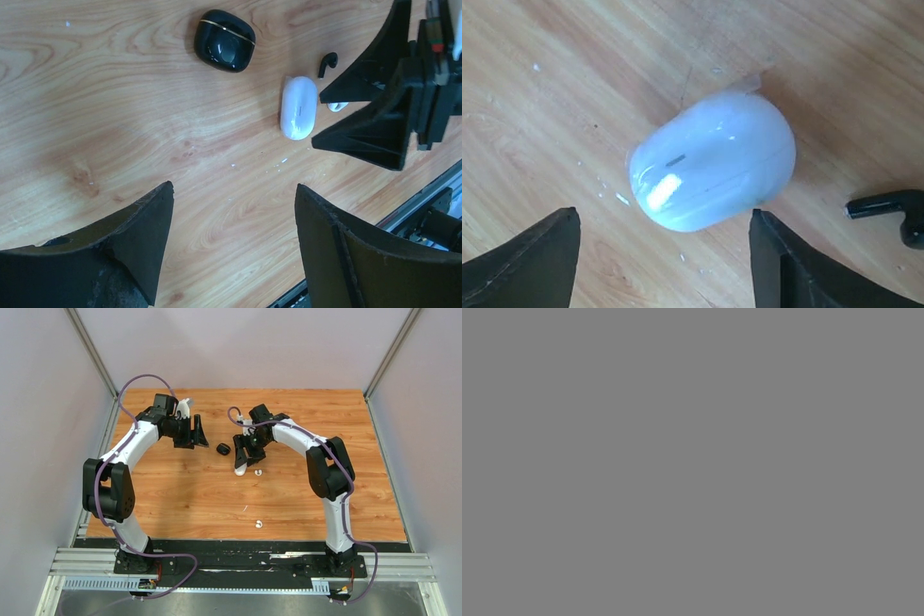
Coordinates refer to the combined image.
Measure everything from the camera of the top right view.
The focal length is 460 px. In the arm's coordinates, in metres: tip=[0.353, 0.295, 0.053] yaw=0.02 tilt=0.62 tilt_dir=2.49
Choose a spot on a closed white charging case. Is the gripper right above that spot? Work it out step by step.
Closed white charging case: at (712, 160)
Spot straight below the gripper: (670, 206)
Offset right in the picture ≈ 0.013 m
Offset up in the picture ≈ 0.020 m
Picture right, in the arm's axes = (cos(yaw), sin(yaw)) = (cos(0.02), sin(0.02)) = (1.000, 0.020)
Picture up, in the arm's axes = (-sin(yaw), cos(yaw)) = (-0.020, 1.000)
Move = offset right * picture right + offset up * picture up = 0.013 * (1.000, 0.020) + 0.020 * (-0.020, 1.000) = (0.013, 0.020) m
Target = tip + move = (0.353, 0.295) + (0.013, 0.020) = (0.366, 0.315) m
Length of the move = sqrt(0.013^2 + 0.020^2) = 0.024 m
Lined up (within 0.02 m)? 0.024 >= 0.02, so no
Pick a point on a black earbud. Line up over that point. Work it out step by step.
Black earbud: at (911, 215)
Spot straight below the gripper: (670, 206)
Offset right in the picture ≈ 0.072 m
Offset up in the picture ≈ 0.007 m
Picture right, in the arm's axes = (cos(yaw), sin(yaw)) = (cos(0.02), sin(0.02)) = (1.000, 0.020)
Picture up, in the arm's axes = (-sin(yaw), cos(yaw)) = (-0.020, 1.000)
Move = offset right * picture right + offset up * picture up = 0.072 * (1.000, 0.020) + 0.007 * (-0.020, 1.000) = (0.072, 0.008) m
Target = tip + move = (0.353, 0.295) + (0.072, 0.008) = (0.425, 0.303) m
Length of the move = sqrt(0.072^2 + 0.008^2) = 0.072 m
Lined up before moving (within 0.02 m)? 0.072 >= 0.02, so no
